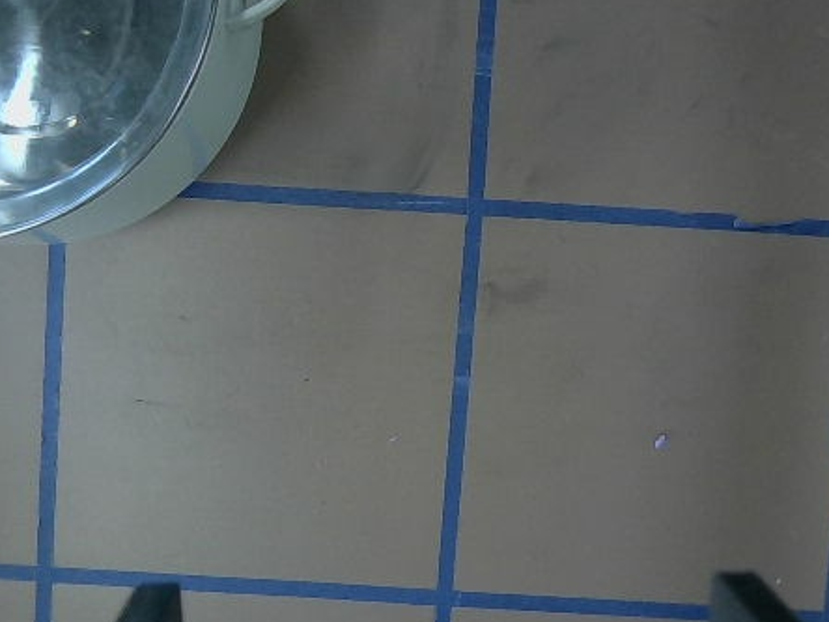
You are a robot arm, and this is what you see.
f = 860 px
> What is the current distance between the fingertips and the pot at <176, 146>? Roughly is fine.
29 centimeters
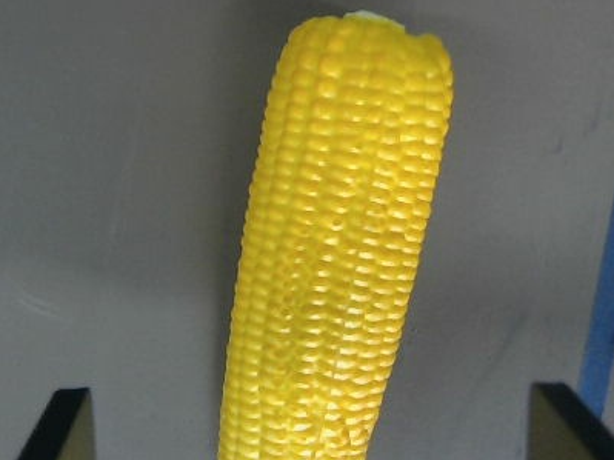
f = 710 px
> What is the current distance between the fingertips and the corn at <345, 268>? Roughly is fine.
4 centimeters
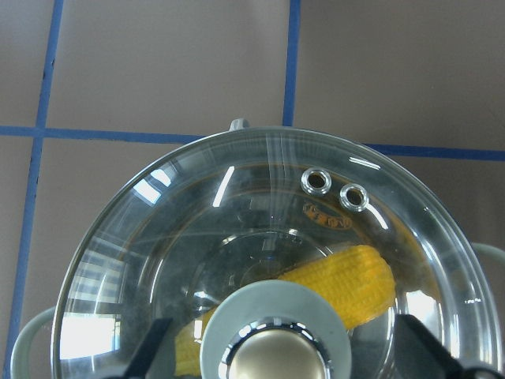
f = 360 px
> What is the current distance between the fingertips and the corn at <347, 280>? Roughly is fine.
10 centimeters
